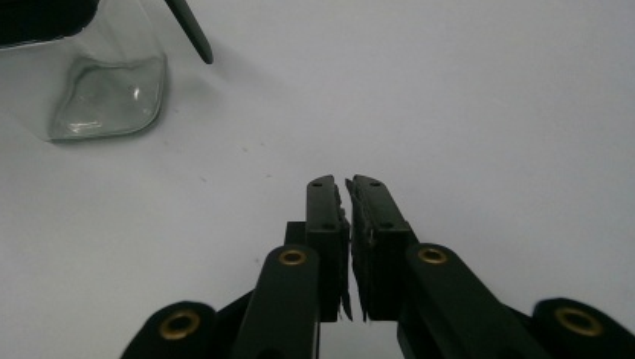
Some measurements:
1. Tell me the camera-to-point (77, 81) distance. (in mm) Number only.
209
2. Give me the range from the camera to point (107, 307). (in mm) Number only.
143
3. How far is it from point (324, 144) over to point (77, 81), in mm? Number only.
165
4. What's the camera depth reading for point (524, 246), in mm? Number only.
151
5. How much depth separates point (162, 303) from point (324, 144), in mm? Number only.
38
